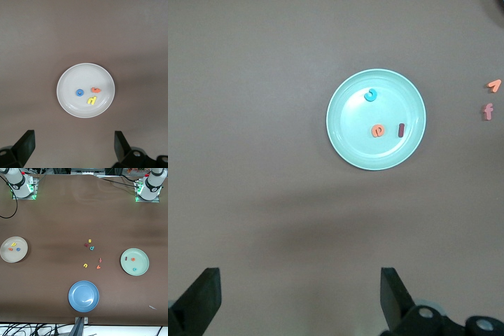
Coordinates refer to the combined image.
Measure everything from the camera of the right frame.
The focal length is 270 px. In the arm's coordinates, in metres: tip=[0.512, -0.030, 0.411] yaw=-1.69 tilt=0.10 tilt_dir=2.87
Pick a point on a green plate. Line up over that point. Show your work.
Green plate: pixel (347, 136)
Where the gripper would land: (316, 163)
Gap right in the image ≈ 0.064 m
Gap up in the image ≈ 0.055 m
Image right, in the arm's axes = (cos(yaw), sin(yaw)) = (cos(-1.69), sin(-1.69)) = (-0.119, -0.993)
Image up, in the arm's axes = (-sin(yaw), cos(yaw)) = (0.993, -0.119)
Move = gap right * image right + gap up * image up = 0.064 * (-0.119, -0.993) + 0.055 * (0.993, -0.119) = (0.047, -0.070) m
Target = tip + move = (0.512, -0.030) + (0.047, -0.070) = (0.559, -0.100) m
Distance to move = sqrt(0.047^2 + (-0.070)^2) = 0.084 m
Already lined up (within 0.02 m)? 0.084 >= 0.02, so no
